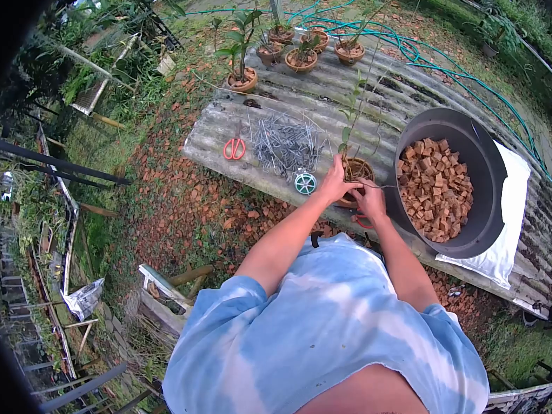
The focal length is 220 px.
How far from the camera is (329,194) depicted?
0.544 m

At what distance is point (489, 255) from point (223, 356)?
961 mm

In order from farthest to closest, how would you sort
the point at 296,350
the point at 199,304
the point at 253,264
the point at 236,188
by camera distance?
1. the point at 236,188
2. the point at 253,264
3. the point at 199,304
4. the point at 296,350

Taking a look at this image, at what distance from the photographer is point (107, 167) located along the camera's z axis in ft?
5.745

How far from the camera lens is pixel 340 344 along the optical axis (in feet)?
0.586

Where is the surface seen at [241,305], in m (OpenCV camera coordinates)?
(-0.049, 0.127, 0.259)

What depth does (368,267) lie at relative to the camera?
387 millimetres

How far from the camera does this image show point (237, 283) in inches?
12.35

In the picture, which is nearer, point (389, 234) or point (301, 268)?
point (301, 268)

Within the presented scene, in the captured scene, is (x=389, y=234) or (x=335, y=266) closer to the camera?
(x=335, y=266)

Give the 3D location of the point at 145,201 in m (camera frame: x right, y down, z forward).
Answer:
(-1.183, -0.052, 1.687)

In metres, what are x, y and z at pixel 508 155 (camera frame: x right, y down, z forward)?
(1.026, -0.250, 0.510)

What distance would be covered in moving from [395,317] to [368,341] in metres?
0.067

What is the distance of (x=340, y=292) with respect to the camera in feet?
0.919

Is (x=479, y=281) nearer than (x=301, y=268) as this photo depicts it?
No

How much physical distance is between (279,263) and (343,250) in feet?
0.455

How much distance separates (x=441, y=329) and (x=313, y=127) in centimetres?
84.5

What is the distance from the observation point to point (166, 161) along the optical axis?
1.671 metres

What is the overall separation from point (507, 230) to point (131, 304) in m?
1.813

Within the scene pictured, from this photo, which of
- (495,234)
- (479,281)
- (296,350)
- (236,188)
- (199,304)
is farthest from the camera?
(236,188)

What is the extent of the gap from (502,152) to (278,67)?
1.159 metres

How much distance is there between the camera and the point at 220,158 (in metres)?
0.947

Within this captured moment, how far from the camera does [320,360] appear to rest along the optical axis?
0.163 metres
